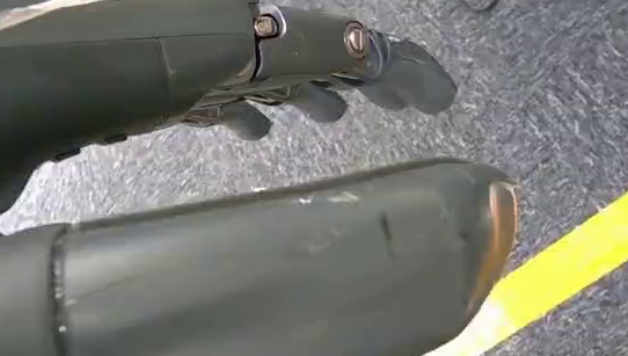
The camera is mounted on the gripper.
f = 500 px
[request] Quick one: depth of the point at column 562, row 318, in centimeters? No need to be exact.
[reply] 54 centimeters
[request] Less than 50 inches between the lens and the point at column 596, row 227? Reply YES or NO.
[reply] YES
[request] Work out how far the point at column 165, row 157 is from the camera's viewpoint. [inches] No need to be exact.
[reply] 41 inches
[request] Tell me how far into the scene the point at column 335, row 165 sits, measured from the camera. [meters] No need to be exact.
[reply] 0.78 meters
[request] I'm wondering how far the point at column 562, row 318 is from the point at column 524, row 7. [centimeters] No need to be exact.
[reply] 40 centimeters
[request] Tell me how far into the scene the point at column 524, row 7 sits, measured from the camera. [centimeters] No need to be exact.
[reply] 66 centimeters
